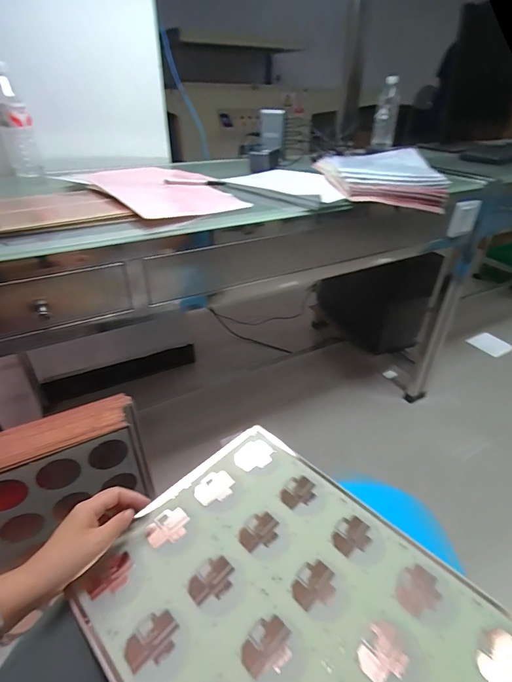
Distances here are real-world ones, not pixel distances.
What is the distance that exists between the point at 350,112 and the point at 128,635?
1380mm

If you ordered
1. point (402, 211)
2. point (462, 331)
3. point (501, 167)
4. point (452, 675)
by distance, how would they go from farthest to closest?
point (462, 331), point (501, 167), point (402, 211), point (452, 675)

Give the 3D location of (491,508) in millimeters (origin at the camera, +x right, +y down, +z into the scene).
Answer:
(1184, 845, 1845)

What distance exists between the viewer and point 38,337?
57.0 centimetres

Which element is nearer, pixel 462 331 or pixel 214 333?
pixel 214 333

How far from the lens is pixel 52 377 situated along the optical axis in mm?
1227

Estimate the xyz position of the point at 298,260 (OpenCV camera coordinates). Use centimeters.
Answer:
(9.5, -18.0, 82.1)

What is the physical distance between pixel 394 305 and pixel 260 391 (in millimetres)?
560

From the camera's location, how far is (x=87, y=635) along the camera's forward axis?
0.387m

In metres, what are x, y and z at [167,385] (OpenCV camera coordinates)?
(-0.342, 0.170, 1.412)

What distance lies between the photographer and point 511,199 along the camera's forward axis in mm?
974

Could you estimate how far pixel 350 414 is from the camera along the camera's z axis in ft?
4.536

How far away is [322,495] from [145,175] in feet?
2.583

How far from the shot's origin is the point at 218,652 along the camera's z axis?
0.370m

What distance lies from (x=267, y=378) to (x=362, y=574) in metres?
0.927

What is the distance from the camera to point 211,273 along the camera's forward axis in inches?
27.71

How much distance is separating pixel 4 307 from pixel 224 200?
447 mm

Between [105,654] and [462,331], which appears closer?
[105,654]

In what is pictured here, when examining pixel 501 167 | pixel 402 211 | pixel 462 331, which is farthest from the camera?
pixel 462 331

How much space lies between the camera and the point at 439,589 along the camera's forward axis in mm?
416

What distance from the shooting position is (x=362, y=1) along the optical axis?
1.077 metres

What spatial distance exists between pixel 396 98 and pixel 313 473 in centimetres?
127.5
